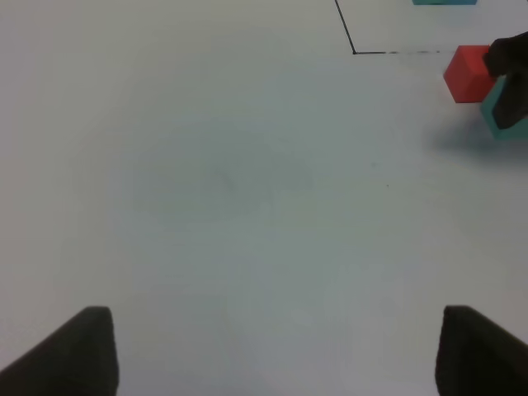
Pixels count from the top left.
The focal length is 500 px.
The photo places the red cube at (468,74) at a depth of 481 millimeters.
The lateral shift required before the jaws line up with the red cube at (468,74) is 189 millimeters right.
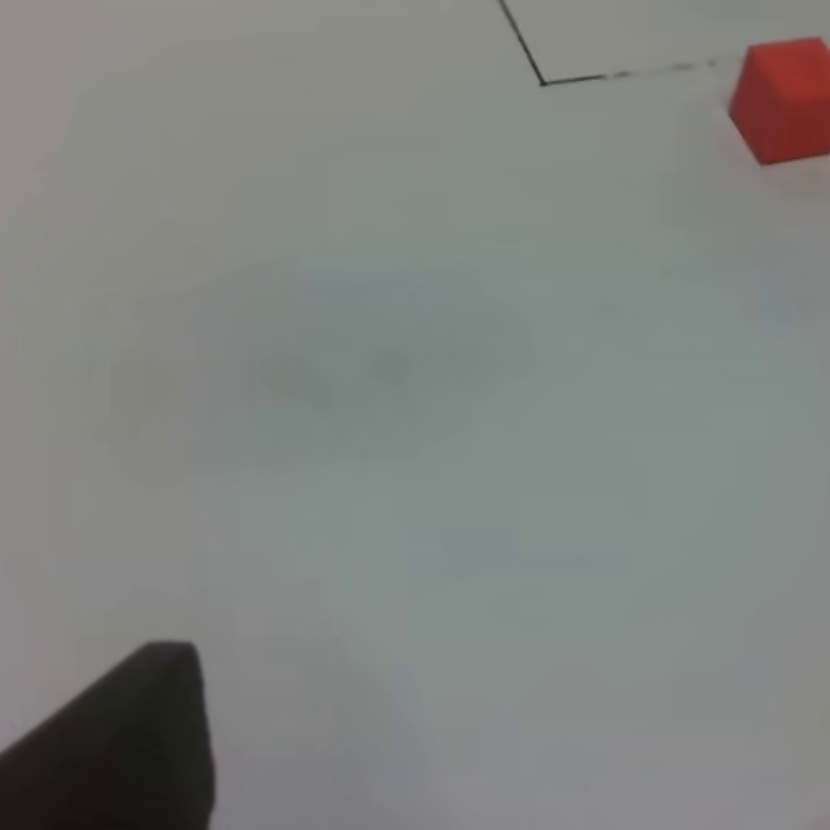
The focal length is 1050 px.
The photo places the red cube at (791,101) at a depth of 485 millimeters.
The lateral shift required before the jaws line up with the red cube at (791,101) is 119 millimeters right.
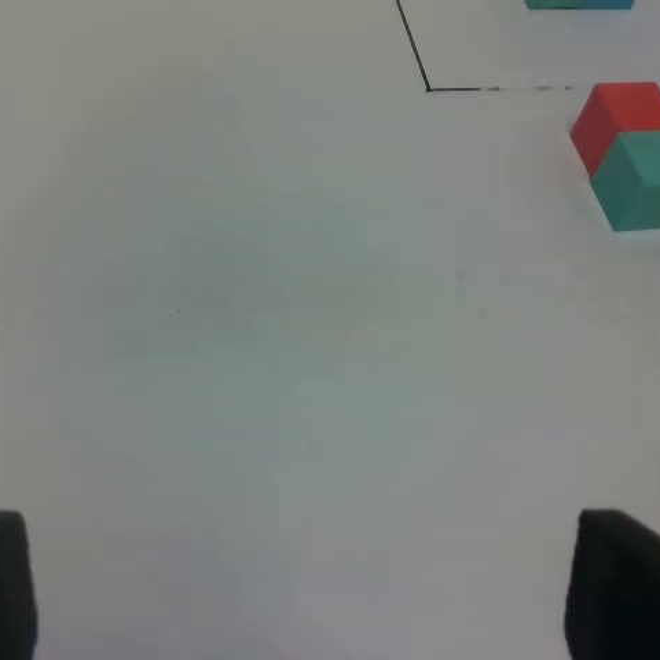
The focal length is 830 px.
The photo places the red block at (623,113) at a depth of 482 millimeters.
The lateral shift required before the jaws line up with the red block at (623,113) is 192 millimeters right.
